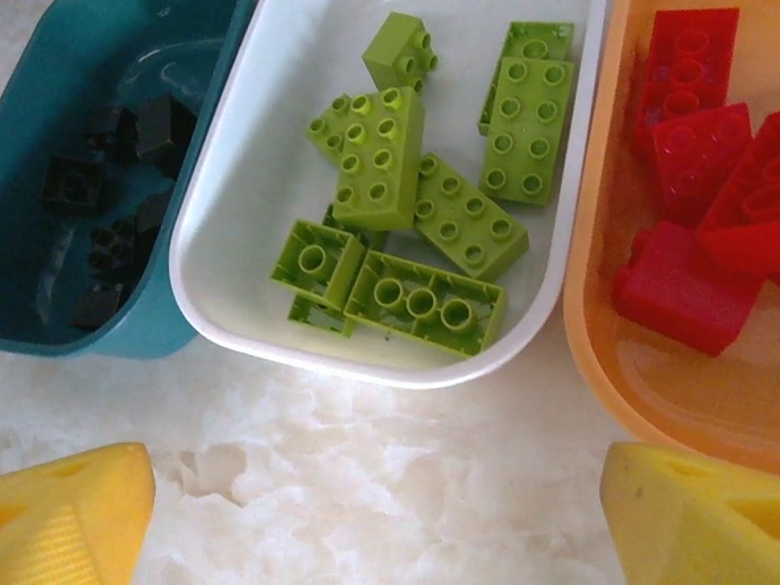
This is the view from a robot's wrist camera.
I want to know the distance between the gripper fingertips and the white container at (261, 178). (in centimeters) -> 20.4 centimeters
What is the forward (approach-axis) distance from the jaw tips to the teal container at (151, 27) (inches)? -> 12.9 inches
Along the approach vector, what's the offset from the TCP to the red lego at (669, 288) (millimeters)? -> 92 millimeters
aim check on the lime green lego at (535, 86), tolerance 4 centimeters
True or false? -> false
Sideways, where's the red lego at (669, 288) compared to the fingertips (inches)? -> right by 4.1 inches
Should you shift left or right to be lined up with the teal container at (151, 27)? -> left
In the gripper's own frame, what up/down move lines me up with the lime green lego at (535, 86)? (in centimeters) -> up by 4.7 centimeters
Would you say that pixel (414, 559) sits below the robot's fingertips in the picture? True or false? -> true
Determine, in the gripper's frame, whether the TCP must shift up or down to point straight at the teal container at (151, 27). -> up
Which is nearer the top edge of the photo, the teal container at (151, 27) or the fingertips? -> the teal container at (151, 27)
